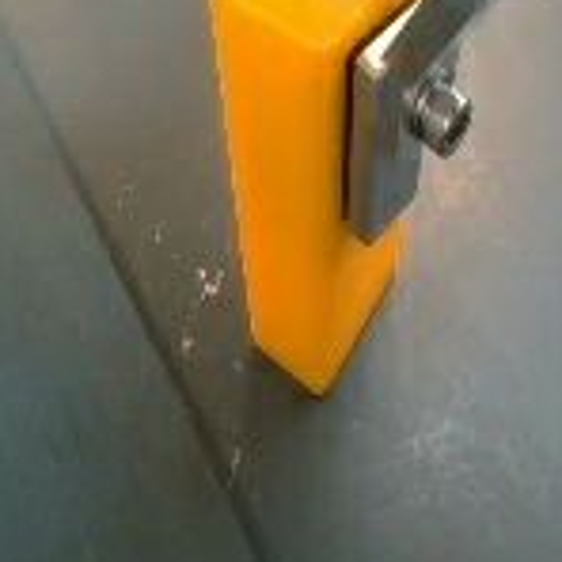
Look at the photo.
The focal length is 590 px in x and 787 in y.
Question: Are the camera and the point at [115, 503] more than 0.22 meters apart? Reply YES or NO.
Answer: NO

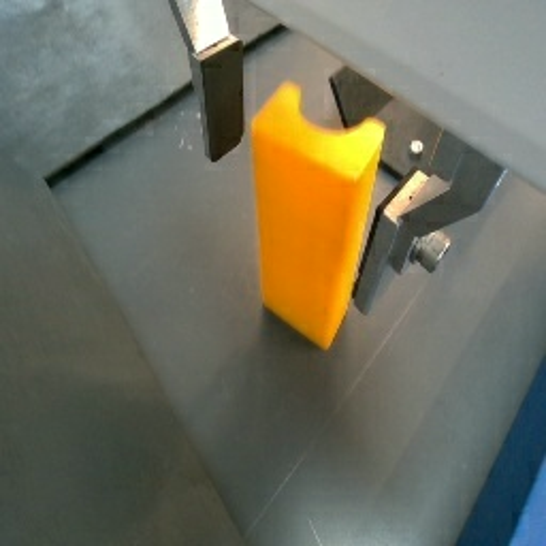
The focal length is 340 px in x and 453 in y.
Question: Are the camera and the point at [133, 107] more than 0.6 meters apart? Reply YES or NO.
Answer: NO

